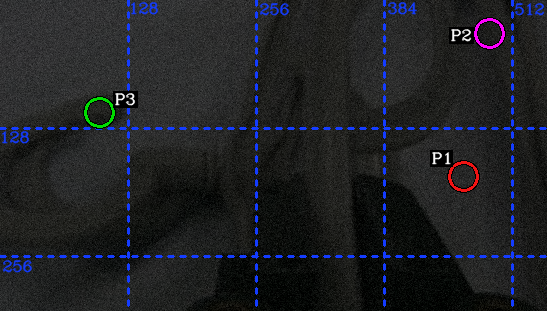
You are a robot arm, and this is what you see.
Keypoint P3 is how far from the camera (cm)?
Approximately 21.8 cm.
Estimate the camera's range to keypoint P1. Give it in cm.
Approximately 22.1 cm.
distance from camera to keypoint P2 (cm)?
Approximately 26.2 cm.
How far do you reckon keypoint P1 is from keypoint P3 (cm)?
Approximately 14.1 cm.
